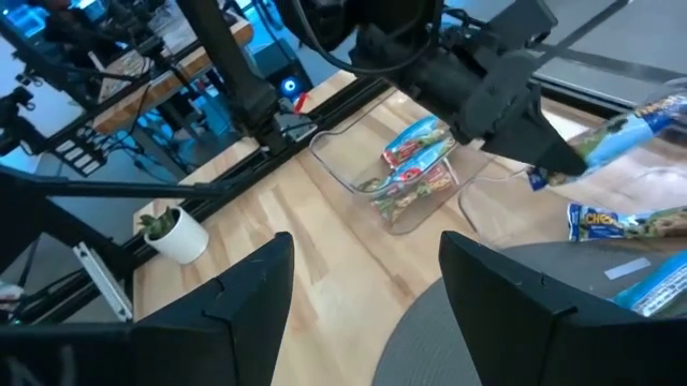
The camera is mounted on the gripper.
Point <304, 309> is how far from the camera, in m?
0.453 m.

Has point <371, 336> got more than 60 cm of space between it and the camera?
No.

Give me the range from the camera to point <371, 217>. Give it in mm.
509 mm.

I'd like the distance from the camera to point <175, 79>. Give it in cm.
146.0 cm.

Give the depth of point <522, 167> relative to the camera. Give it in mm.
457 mm.

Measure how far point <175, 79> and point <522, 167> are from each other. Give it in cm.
144.2 cm.

